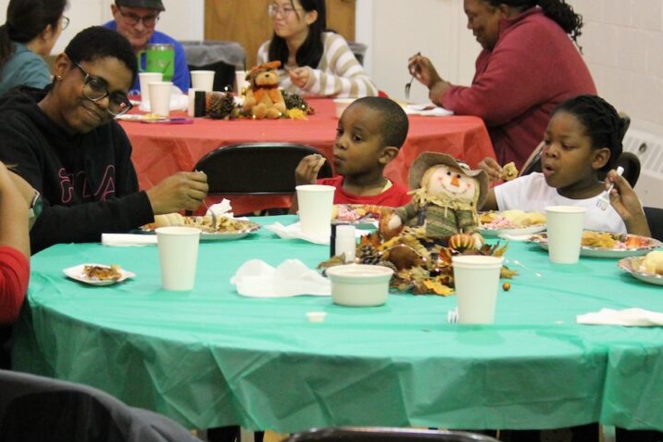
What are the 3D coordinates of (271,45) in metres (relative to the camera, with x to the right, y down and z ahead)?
(-0.30, -0.87, 6.41)

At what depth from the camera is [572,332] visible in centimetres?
233

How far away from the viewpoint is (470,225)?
2.80 metres

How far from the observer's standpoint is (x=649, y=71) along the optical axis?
6.60 m

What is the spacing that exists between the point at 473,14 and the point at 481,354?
3592 millimetres

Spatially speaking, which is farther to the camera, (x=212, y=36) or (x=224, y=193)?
(x=212, y=36)

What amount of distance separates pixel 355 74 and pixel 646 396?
4158mm

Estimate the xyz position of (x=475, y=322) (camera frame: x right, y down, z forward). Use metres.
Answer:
(0.26, 0.19, 2.38)

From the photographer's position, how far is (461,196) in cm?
300

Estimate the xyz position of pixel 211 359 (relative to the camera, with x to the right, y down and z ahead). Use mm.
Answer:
(-208, 240, 2248)

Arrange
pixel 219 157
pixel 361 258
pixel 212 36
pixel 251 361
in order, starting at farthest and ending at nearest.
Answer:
pixel 212 36 > pixel 219 157 > pixel 361 258 > pixel 251 361

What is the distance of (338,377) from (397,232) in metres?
0.63

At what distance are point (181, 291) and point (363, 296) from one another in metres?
0.39

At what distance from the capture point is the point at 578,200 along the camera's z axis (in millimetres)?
3742

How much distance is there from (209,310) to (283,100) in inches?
122

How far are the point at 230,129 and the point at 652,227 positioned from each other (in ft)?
6.35

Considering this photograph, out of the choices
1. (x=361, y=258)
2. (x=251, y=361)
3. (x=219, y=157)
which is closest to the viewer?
(x=251, y=361)

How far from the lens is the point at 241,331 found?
2318 mm

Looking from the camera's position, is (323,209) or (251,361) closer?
(251,361)

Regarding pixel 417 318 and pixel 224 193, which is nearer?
pixel 417 318

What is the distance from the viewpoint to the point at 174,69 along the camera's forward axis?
249 inches

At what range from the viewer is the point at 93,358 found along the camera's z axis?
7.77 ft

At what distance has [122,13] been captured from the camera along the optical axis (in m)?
6.05
